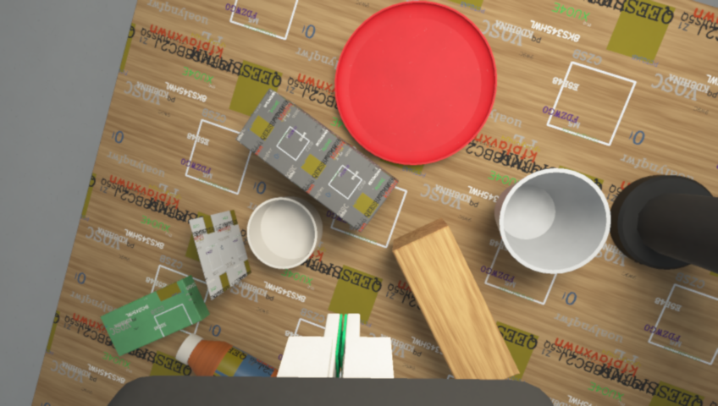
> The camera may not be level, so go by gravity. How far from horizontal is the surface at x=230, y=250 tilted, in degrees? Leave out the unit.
90
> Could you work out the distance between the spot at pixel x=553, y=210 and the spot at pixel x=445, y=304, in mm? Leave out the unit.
148
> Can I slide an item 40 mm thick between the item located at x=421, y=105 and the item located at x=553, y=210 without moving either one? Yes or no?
yes
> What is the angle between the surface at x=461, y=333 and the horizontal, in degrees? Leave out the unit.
0
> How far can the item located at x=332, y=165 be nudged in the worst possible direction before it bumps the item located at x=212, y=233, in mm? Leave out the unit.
78
